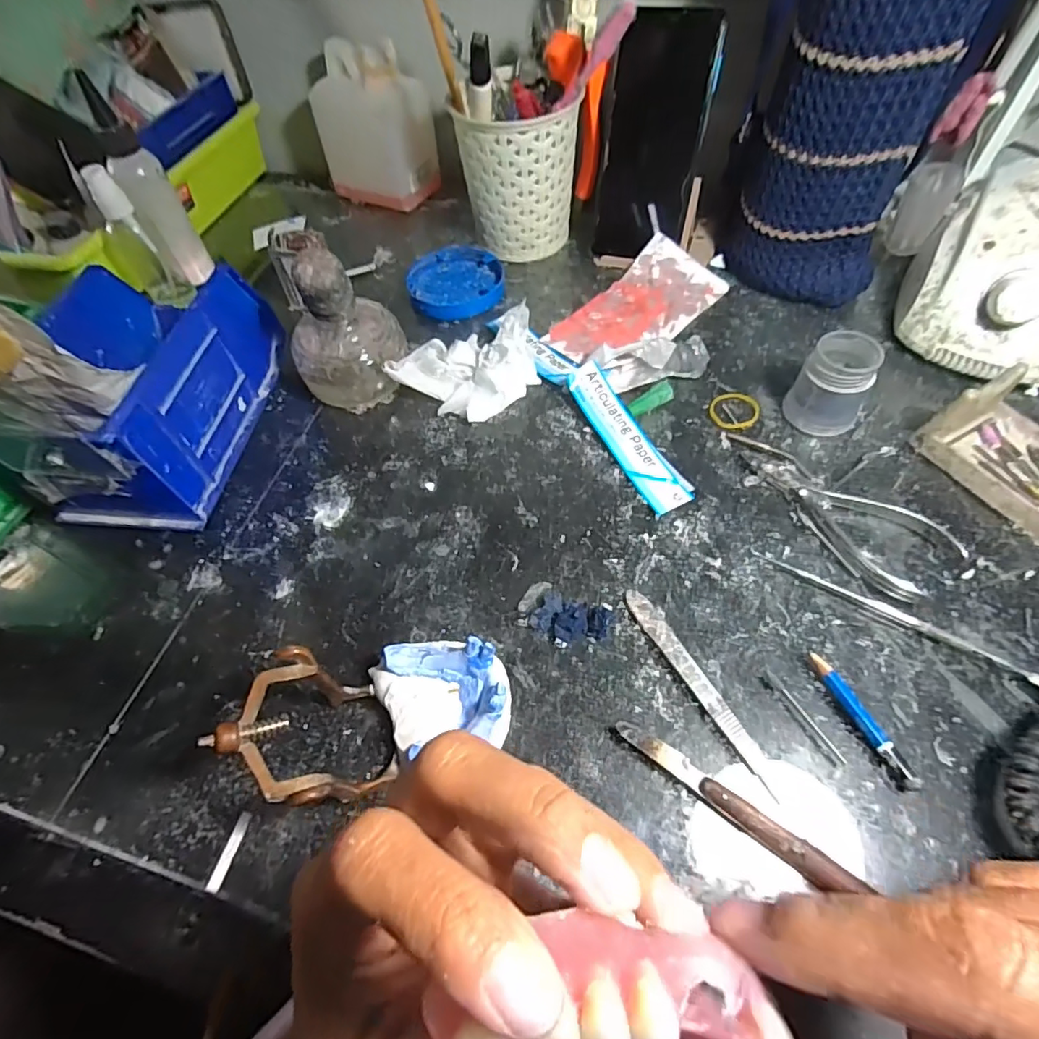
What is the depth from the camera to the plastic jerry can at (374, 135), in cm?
51.1
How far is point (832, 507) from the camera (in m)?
0.316
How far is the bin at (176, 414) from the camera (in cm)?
35.6
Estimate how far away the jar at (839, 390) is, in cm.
34.1
